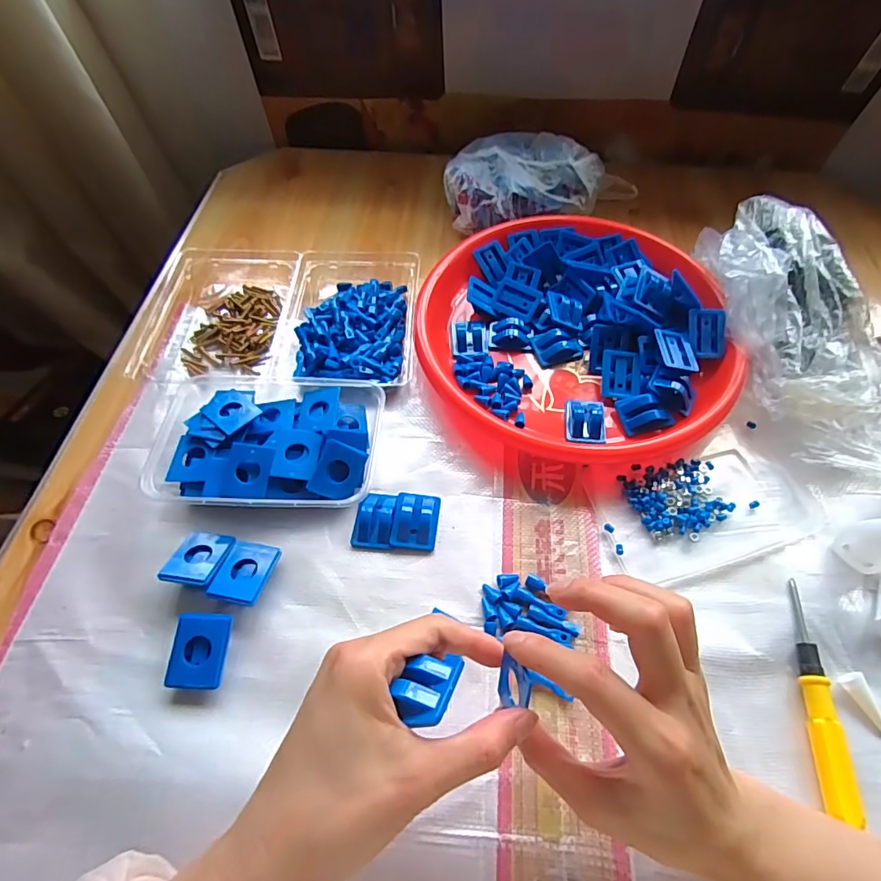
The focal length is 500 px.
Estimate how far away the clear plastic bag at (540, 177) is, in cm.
58.5
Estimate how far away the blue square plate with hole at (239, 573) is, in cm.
35.0
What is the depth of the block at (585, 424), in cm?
42.8
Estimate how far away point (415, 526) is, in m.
0.377
